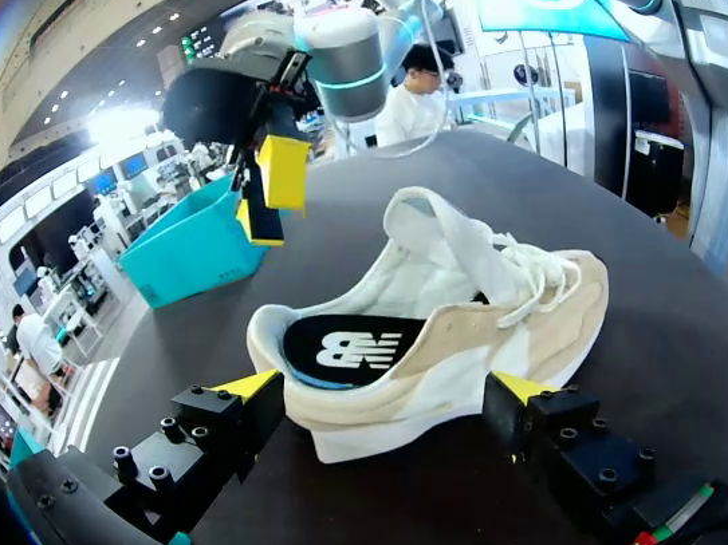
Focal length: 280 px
Question: Quick one: point x=397, y=478 or point x=585, y=105, which is farther out from the camera?
Answer: Point x=585, y=105

Question: Quick one: point x=256, y=328 or point x=503, y=193, which is farther out from the camera?
Answer: Point x=503, y=193

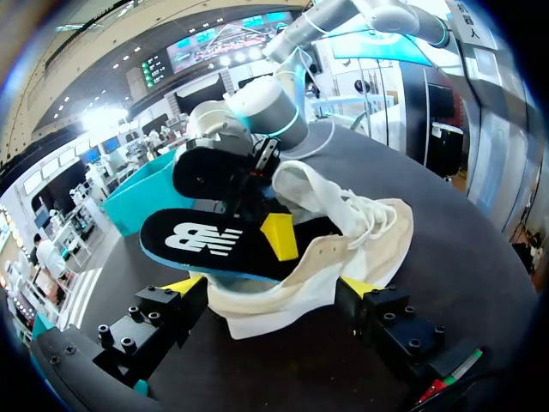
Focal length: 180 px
Question: Quick one: point x=389, y=124 or point x=340, y=248, which is farther out from the camera?
Answer: Point x=389, y=124

Question: Quick one: point x=347, y=252 or point x=383, y=292, which is farther out from the camera?
Answer: Point x=347, y=252

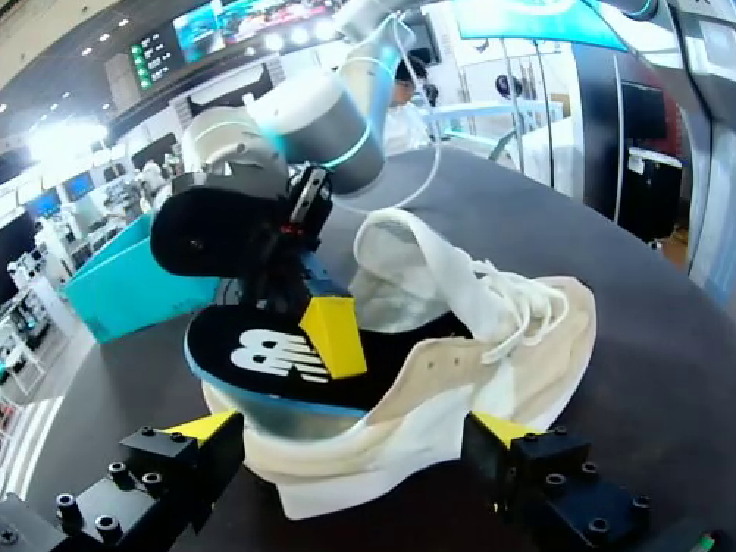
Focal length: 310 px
Question: Quick one: point x=184, y=447 or point x=536, y=310, which is farther out from the camera?
Answer: Point x=536, y=310

Question: Quick one: point x=353, y=345 or point x=398, y=135, which is farther out from the camera?
Answer: Point x=398, y=135

